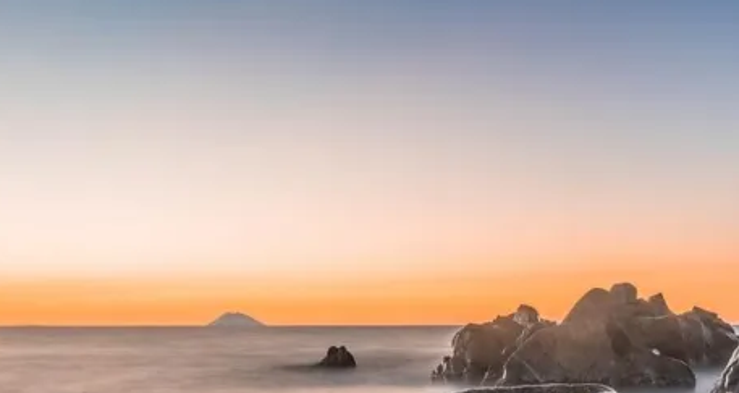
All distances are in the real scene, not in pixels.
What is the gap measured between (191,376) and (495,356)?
66.0ft

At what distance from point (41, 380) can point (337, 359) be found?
56.8ft

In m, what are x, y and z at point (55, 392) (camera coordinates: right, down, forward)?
(-13.51, 8.46, 47.98)

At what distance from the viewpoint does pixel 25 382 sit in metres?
54.8

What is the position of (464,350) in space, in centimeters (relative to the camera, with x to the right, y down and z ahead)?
(432, 695, 4898)

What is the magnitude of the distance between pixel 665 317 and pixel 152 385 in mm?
24109

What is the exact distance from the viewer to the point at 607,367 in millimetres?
39609

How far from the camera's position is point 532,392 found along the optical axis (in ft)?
34.3

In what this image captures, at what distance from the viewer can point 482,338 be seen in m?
48.6

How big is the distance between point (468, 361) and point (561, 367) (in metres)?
10.1

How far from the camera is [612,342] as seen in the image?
40.9m

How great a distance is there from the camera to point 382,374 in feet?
193

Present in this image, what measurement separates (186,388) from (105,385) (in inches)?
237

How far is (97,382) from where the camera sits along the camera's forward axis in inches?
2221

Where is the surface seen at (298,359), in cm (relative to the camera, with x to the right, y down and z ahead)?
(-501, 1157, 7742)

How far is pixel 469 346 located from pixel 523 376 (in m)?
10.1

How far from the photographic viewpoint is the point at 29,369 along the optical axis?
2684 inches

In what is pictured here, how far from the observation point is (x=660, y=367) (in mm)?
39896
